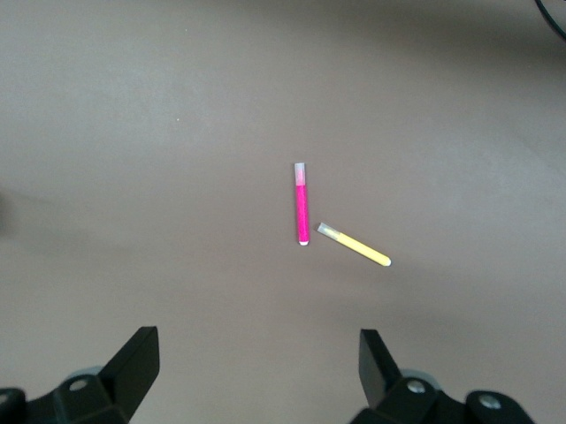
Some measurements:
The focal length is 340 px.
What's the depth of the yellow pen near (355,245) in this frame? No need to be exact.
roughly 56 centimetres
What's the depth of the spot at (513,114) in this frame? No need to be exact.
roughly 54 centimetres
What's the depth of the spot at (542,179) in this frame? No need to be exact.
roughly 55 centimetres
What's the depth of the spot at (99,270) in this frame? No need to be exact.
roughly 57 centimetres
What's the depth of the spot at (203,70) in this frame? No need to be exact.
roughly 53 centimetres
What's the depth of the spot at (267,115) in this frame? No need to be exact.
roughly 54 centimetres
